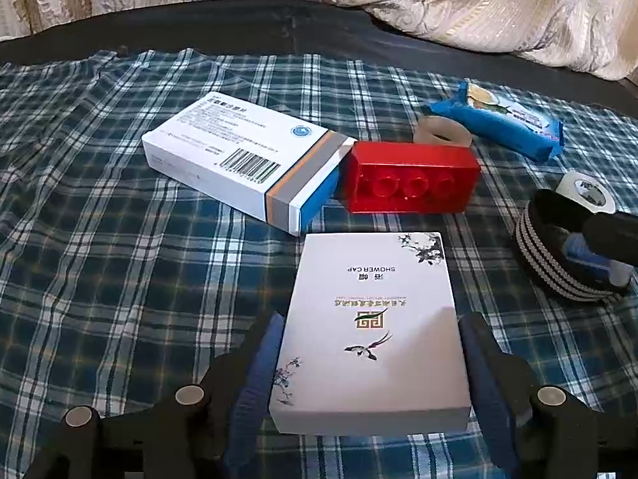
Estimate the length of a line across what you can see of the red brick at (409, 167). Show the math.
Actual size ≈ 3.6 cm
Edges: (409, 213), (410, 143)
Size in the image = sqrt((410 - 409)^2 + (213 - 143)^2) = 70 px
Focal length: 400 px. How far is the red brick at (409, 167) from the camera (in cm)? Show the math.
Depth = focal length * actual size / size in the image = 400 * 3.6 / 70 = 20.6 cm
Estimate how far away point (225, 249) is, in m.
0.17
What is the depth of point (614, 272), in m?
0.17
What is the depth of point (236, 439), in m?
0.07
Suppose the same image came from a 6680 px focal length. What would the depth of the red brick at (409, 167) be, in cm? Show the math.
Depth = focal length * actual size / size in the image = 6680 * 3.6 / 70 = 343.5 cm
